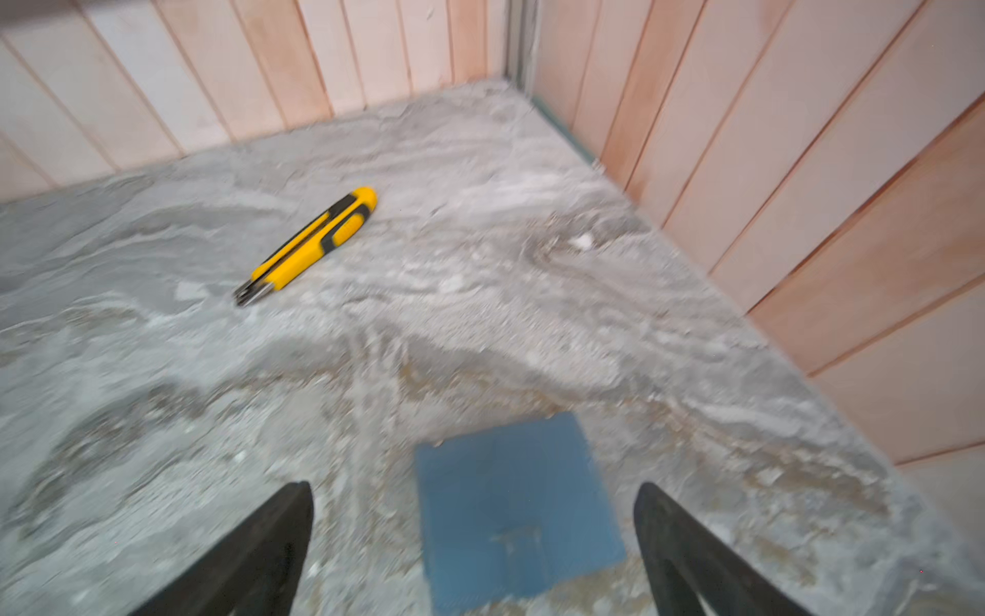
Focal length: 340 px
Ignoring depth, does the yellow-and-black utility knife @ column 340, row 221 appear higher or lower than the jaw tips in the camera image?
The yellow-and-black utility knife @ column 340, row 221 is higher in the camera image.

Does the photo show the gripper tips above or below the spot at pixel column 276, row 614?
The gripper tips appear above the spot at pixel column 276, row 614 in the photo.

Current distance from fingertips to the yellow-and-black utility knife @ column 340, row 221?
291 mm away.

